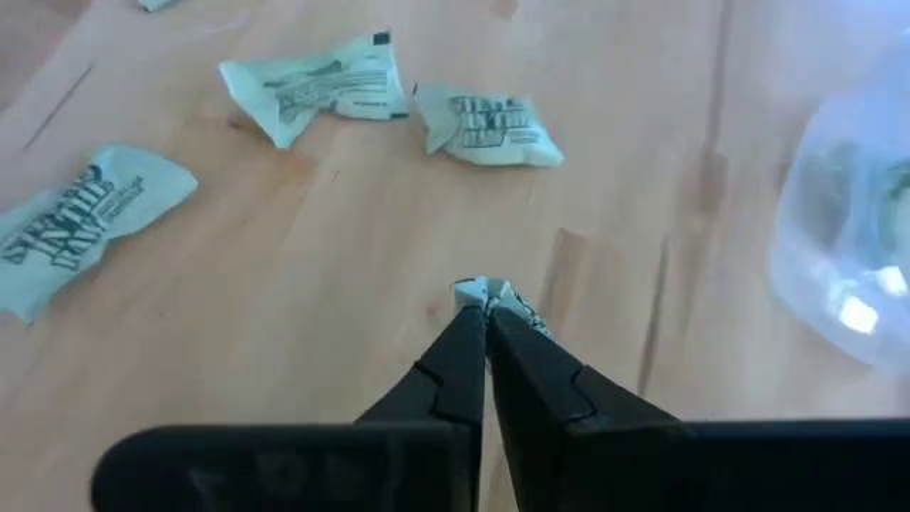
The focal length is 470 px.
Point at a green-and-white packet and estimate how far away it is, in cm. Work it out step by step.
Pixel: (488, 128)
Edge pixels: (423, 120), (549, 138)
Apparent span = sqrt((549 - 423)^2 + (138 - 120)^2) = 127 px
Physical span: about 4.7 cm
Distance from the camera = focal length * physical span / apparent span = 470 * 4.7 / 127 = 17.4 cm
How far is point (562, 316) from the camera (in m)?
0.16
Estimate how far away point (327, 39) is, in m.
0.17
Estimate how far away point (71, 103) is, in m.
0.14
